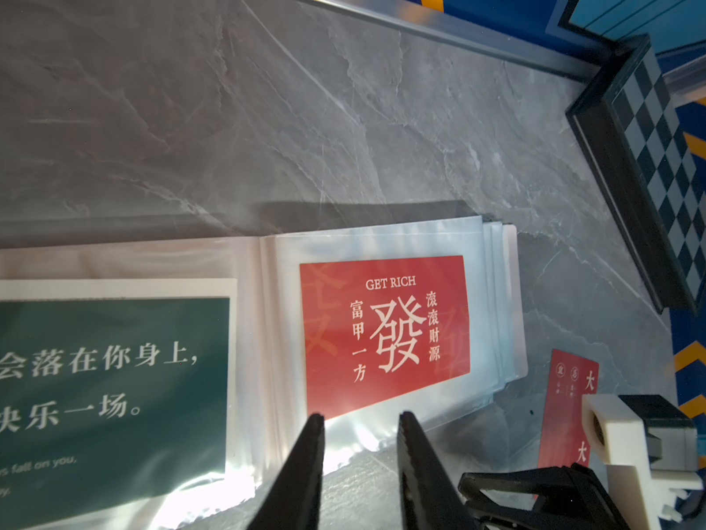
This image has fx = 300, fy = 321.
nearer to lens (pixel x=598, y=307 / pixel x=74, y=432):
pixel x=74, y=432
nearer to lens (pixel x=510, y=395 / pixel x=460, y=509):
pixel x=460, y=509
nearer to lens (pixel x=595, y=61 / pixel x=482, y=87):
pixel x=482, y=87
